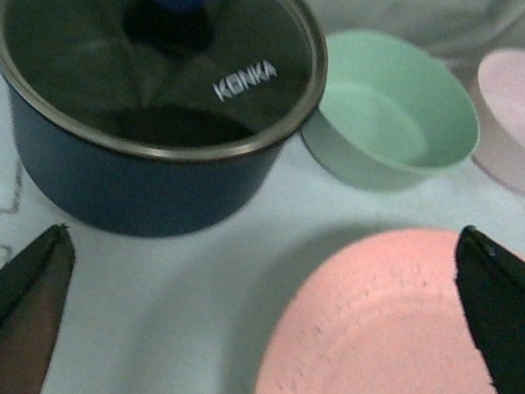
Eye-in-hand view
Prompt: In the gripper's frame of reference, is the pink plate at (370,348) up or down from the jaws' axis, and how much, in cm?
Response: 16.1 down

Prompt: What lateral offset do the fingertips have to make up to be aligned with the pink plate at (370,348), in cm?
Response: 7.4 right

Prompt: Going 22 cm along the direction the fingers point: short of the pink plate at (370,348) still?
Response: no

